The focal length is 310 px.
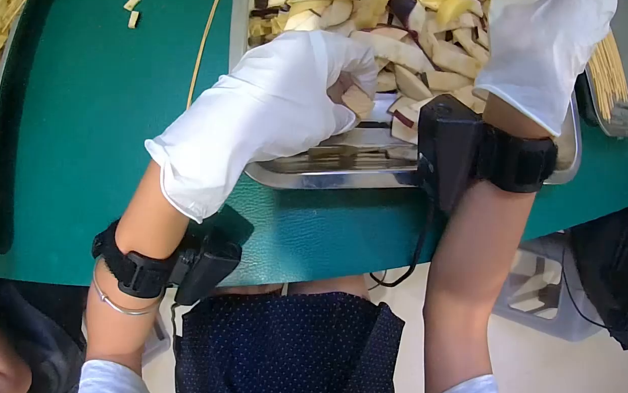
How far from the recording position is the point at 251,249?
264mm

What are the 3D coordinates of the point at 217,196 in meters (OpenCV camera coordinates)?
(-0.052, 0.000, 0.163)

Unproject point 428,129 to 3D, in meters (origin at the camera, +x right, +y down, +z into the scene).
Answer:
(0.067, -0.039, 0.170)

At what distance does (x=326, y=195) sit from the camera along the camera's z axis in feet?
0.86

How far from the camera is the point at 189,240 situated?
21.8 centimetres

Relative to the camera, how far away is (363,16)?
232mm

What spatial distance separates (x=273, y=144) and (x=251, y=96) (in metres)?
0.03

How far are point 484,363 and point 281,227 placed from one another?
0.22 metres

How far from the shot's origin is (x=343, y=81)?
8.61 inches

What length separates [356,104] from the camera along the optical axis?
20.8 cm

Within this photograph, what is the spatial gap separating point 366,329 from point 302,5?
1.357 feet

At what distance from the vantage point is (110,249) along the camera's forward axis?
0.550ft

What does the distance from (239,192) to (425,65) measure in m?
0.20

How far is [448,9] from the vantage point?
0.746ft

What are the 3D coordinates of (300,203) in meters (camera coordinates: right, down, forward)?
(-0.012, 0.005, 0.262)

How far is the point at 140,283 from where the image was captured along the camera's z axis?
0.17m
